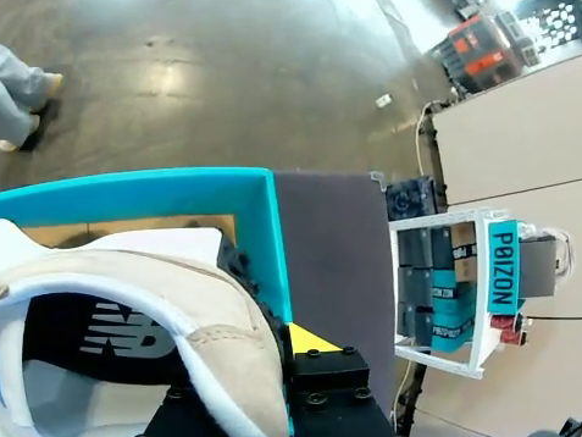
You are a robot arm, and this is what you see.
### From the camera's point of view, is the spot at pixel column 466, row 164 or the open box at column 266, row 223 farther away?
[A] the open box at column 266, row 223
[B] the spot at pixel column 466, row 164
[B]

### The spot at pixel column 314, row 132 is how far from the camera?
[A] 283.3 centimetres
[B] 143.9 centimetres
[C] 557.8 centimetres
[B]

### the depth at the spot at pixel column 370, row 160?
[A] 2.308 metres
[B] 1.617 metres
[B]

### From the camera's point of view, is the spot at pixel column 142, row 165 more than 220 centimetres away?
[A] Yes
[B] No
[B]

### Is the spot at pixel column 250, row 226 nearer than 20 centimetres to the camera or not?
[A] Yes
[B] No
[B]

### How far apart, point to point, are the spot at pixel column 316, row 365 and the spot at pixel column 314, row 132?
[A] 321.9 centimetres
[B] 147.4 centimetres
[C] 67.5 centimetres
[B]

